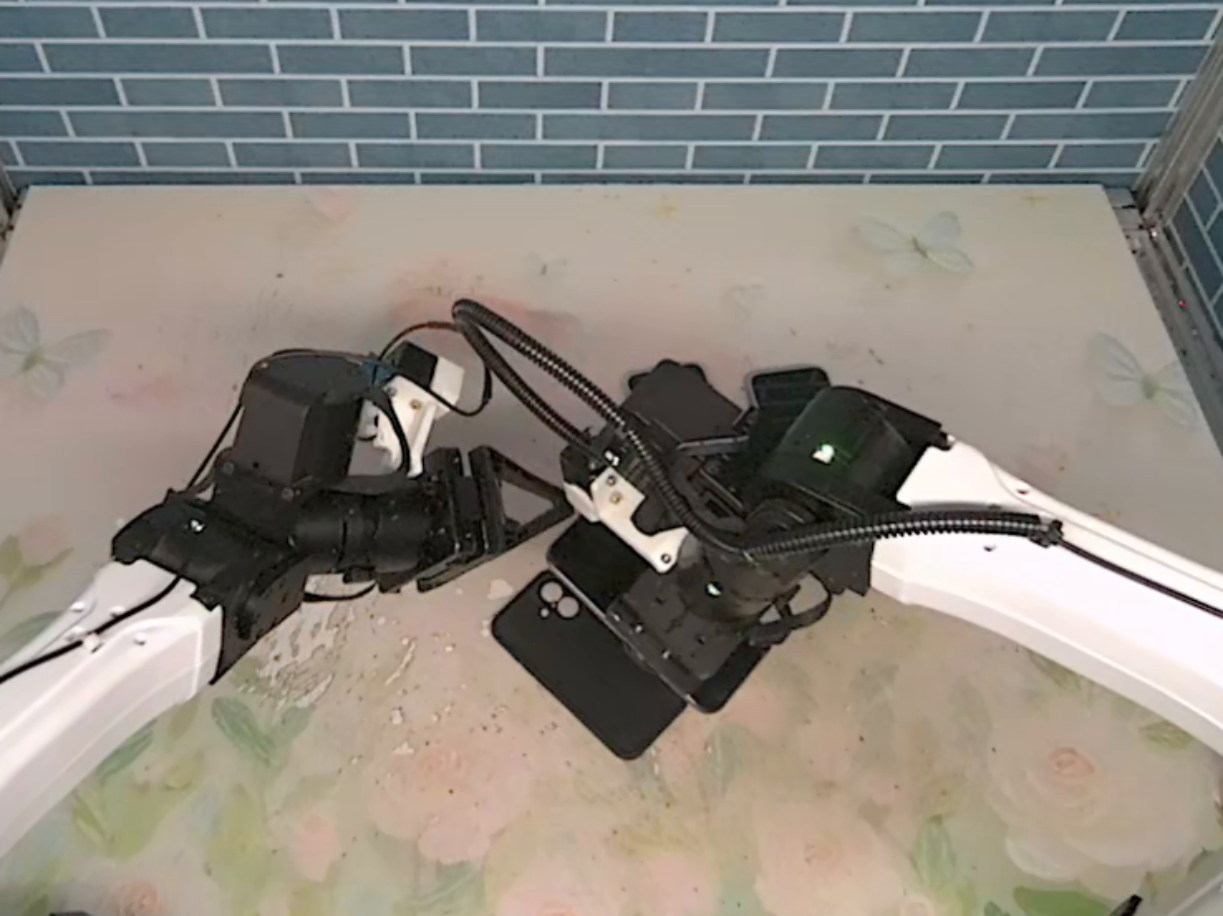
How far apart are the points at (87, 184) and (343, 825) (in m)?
0.72
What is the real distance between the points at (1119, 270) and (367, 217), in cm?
74.7
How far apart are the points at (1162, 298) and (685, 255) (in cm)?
46.7
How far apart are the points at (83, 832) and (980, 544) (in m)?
0.66
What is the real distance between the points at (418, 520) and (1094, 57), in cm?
81.9
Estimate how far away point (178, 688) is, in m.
0.57
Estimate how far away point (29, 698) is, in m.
0.50
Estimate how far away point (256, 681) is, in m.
0.91
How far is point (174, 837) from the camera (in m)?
0.84
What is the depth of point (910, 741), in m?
0.89
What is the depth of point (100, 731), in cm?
52.2
